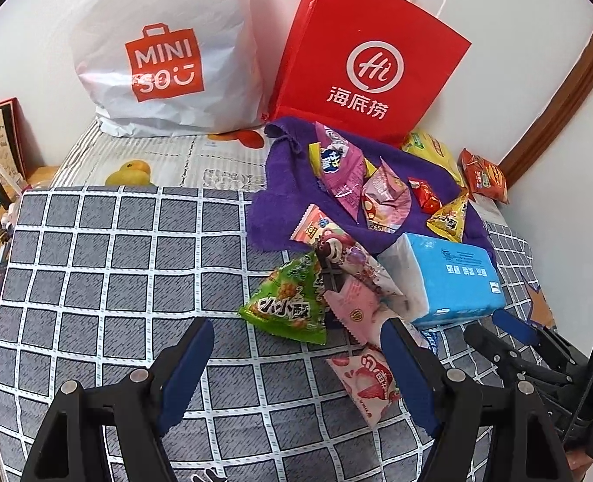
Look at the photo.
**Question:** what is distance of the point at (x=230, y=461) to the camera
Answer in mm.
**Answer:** 134 mm

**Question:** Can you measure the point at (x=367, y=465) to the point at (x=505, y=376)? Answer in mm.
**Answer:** 126 mm

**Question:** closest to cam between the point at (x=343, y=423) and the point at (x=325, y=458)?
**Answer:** The point at (x=325, y=458)

